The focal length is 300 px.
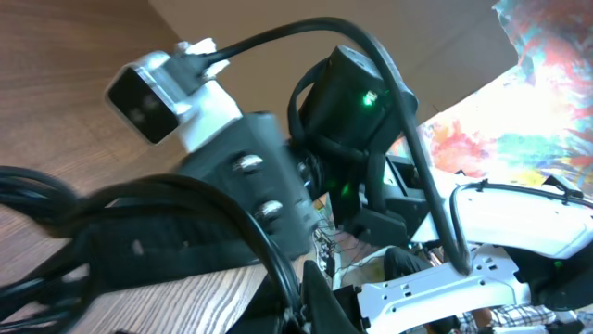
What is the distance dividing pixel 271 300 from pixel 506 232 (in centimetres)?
29.2

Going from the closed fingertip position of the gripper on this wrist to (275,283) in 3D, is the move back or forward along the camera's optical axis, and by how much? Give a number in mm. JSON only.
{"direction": "back", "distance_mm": 22}

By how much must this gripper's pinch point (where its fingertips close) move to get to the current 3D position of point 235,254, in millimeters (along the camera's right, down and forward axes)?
(-22, -2, 15)

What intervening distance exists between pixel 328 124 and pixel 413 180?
111mm

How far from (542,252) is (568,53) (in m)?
2.551

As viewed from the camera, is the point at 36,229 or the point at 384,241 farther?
the point at 36,229

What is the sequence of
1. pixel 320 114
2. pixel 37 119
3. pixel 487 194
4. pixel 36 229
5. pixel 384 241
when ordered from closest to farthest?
pixel 320 114 < pixel 384 241 < pixel 487 194 < pixel 36 229 < pixel 37 119

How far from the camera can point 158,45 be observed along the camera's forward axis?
0.701 meters

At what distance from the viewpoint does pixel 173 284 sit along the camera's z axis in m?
0.394

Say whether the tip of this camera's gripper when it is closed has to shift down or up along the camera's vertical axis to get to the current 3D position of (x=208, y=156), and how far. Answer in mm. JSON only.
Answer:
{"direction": "up", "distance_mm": 38}

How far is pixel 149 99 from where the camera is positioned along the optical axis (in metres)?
0.147

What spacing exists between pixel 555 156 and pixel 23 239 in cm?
301.7

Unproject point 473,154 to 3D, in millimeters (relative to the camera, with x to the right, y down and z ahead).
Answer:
(1398, -108, 2370)

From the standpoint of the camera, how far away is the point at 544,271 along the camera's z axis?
31.7 cm

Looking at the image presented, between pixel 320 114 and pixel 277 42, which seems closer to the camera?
pixel 320 114

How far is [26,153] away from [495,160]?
2758 millimetres

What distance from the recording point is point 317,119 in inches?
8.05

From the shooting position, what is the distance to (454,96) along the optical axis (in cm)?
78.3

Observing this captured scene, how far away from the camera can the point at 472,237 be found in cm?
28.1

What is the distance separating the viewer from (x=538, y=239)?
28.1 cm

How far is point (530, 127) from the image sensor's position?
2246mm

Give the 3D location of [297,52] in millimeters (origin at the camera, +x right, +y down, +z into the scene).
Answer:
(3, -306, 795)

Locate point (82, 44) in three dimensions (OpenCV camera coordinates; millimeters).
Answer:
(-363, -210, 504)

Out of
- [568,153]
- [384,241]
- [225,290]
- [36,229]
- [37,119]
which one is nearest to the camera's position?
[384,241]

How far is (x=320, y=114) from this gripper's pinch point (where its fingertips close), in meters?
0.129

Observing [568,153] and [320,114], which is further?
[568,153]

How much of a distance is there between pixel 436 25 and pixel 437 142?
6.046 ft
